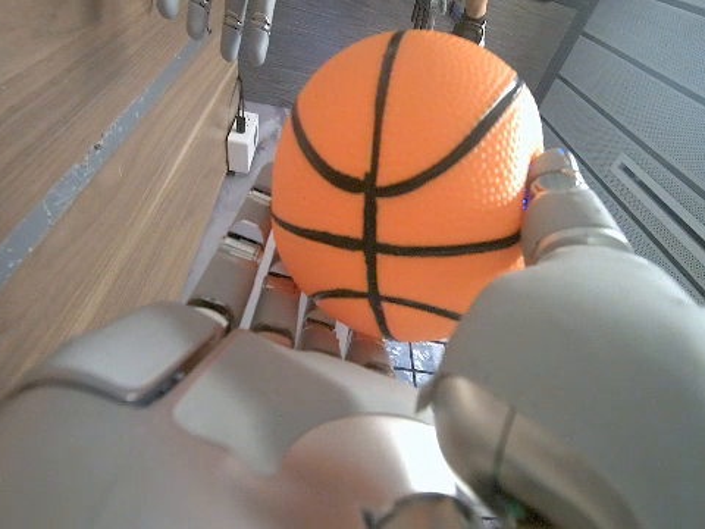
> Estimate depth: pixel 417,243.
Depth: 0.093 m.
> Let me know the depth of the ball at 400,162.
Approximately 0.089 m.
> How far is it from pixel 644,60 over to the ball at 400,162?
I'd say 1.883 m.
